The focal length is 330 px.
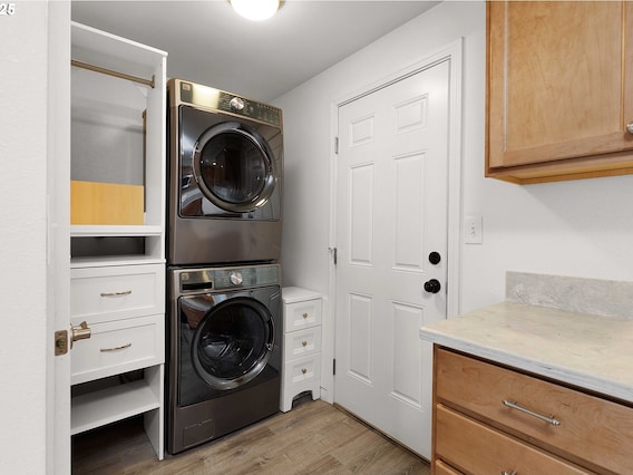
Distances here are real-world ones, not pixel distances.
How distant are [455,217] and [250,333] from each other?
1375mm

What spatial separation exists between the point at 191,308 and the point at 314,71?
1.86 metres

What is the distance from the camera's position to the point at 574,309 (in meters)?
1.25

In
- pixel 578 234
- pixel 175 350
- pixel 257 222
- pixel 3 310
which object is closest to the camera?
pixel 3 310

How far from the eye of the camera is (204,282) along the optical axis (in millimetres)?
1805

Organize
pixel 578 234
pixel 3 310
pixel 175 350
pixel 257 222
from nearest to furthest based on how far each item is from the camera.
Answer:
pixel 3 310 → pixel 578 234 → pixel 175 350 → pixel 257 222

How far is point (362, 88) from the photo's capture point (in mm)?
2090

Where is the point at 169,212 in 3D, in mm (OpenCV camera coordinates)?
(-778, -133, 1751)

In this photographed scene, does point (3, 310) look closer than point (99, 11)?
Yes

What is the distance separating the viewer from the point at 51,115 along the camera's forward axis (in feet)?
1.82

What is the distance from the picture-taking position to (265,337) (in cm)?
206

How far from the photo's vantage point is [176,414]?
1.73 metres

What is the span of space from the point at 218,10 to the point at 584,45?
1.64 m

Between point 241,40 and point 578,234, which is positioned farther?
point 241,40

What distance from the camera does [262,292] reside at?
79.1 inches

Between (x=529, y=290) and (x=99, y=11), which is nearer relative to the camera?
(x=529, y=290)

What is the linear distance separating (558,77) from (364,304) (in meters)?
1.50

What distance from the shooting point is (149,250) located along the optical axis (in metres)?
1.91

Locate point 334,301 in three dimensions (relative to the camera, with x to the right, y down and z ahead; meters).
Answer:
(0.13, 0.45, 2.31)

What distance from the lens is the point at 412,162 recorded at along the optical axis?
1818 mm

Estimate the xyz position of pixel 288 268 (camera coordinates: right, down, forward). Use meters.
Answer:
(-0.24, 0.26, 2.79)

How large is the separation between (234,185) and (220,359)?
103 cm

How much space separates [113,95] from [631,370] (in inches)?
111
